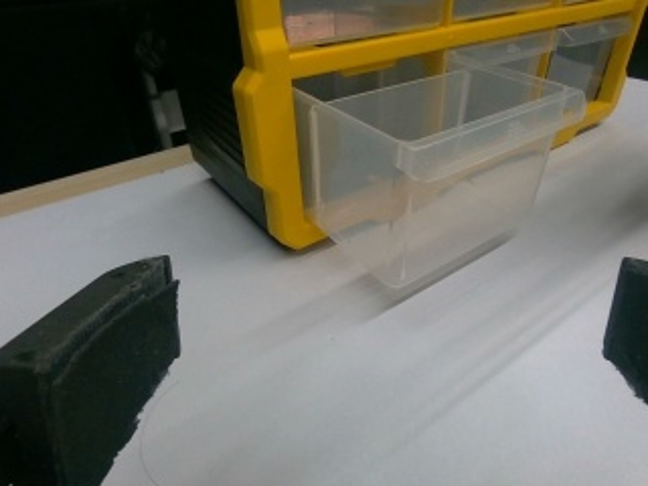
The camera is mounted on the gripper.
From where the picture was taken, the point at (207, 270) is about 279 millimetres away.
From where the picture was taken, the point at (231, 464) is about 177 millimetres away.
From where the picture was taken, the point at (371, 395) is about 198 millimetres away.
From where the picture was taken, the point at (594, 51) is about 386 millimetres away.
